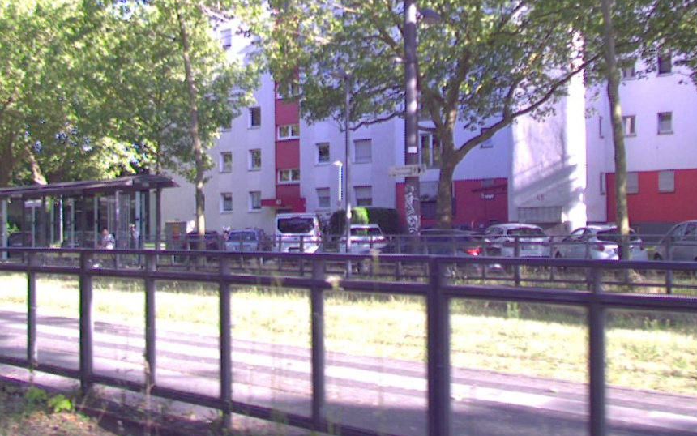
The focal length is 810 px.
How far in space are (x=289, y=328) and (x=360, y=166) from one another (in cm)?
3813

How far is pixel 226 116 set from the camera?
3737cm

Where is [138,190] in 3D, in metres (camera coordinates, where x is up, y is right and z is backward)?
(0.81, -6.27, -24.03)

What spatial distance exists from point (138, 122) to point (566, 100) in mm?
21557

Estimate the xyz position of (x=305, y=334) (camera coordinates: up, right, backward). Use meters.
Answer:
(-1.48, -0.57, -10.58)

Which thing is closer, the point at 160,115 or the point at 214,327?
the point at 214,327

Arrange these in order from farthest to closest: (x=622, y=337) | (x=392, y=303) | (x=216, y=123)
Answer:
(x=216, y=123), (x=392, y=303), (x=622, y=337)

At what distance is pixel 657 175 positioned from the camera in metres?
39.3

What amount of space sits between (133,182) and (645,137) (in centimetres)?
2648

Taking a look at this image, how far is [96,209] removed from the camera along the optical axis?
2818 inches

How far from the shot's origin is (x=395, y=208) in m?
47.6

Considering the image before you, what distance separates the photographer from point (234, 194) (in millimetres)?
54627

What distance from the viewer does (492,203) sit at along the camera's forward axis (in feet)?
145

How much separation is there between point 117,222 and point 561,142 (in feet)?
72.8

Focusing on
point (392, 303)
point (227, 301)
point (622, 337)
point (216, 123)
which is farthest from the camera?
point (216, 123)

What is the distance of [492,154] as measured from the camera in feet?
145

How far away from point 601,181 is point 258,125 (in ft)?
75.5

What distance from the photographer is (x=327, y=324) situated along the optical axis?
36.2 ft

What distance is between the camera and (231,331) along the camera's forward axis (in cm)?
1063

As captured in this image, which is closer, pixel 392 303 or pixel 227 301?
pixel 392 303

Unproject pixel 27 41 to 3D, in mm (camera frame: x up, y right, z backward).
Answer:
(6719, -12575, -31399)

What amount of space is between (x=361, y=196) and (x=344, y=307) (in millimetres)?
35041

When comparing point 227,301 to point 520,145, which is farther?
point 520,145
